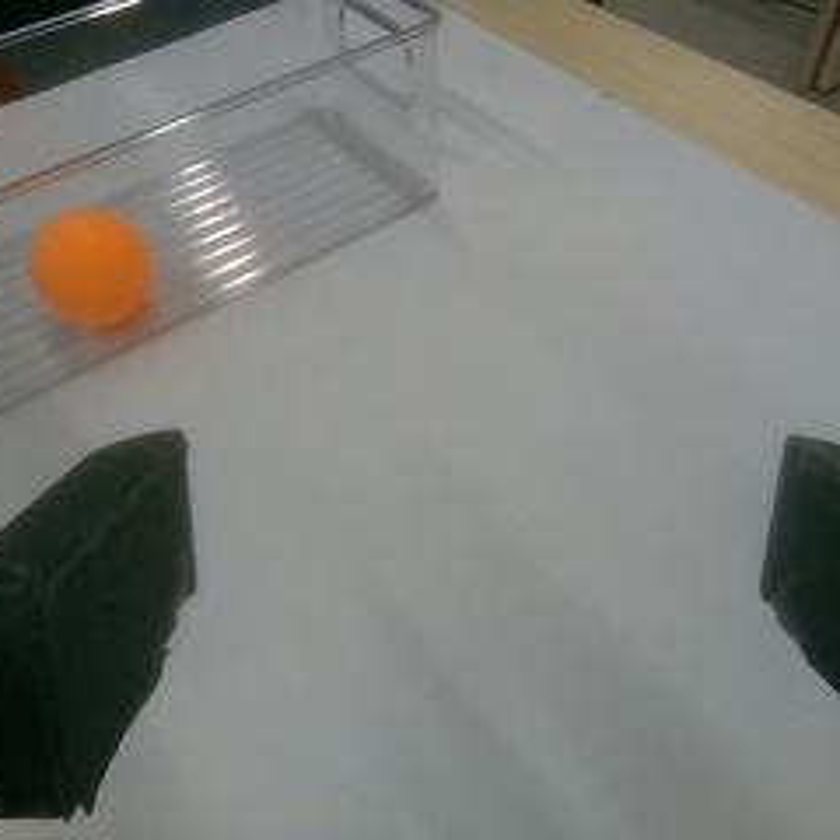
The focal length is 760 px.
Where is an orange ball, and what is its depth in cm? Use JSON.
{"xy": [85, 250], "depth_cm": 25.1}
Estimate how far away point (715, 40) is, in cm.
172.2
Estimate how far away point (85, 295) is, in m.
0.258
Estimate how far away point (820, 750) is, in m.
0.180
